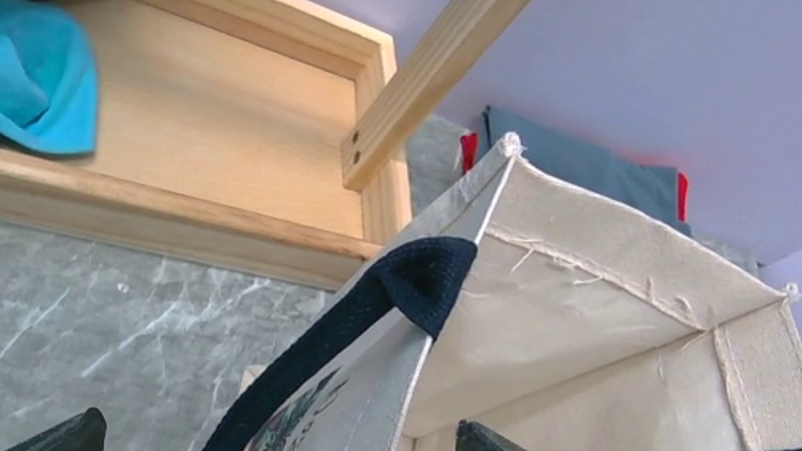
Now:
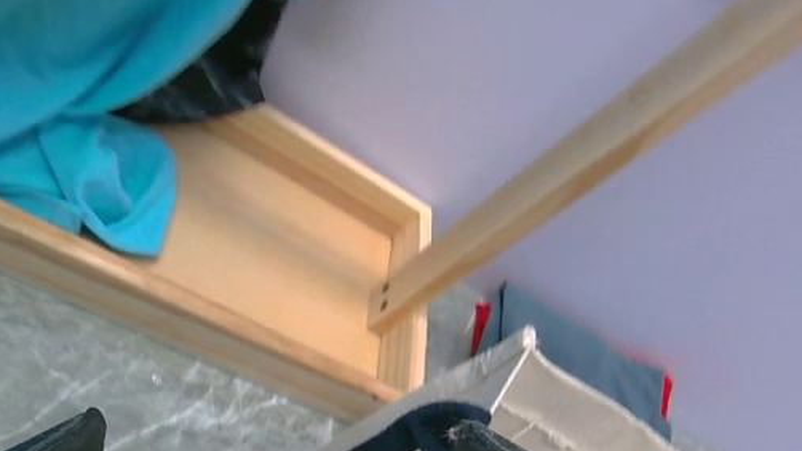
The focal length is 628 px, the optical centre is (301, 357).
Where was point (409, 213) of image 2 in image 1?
[368, 46]
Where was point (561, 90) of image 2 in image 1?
out of view
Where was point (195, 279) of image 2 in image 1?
[141, 169]
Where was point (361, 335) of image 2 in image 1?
[338, 194]
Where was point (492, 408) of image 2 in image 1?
[478, 237]
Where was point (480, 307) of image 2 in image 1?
[465, 140]
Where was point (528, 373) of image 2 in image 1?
[517, 187]
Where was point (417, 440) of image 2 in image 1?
[392, 294]
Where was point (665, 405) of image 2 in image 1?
[682, 206]
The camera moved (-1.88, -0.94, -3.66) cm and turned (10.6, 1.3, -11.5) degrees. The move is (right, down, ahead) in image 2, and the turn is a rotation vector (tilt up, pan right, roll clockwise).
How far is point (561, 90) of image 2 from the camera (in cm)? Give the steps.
Same point in image 1: out of view, so can't triangulate
Depth by eye ~ 51.1 cm
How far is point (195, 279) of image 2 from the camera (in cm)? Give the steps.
Same point in image 1: (141, 169)
Lens distortion: small
Without the rotation = (141, 169) rotated by (-10.6, -1.3, 11.5) degrees = (161, 261)
Shift in x = 161 - 195 = -34 px
Pixels from centre = 161 - 301 = -140 px
Depth = (focal length * move right - pixels from centre * move ahead) / shift = (628 * (-1.88) - (-140) * (-3.66)) / (-34) = (-1180.64 - 512.4) / (-34) = -1693.04 / (-34) = 49.8 cm
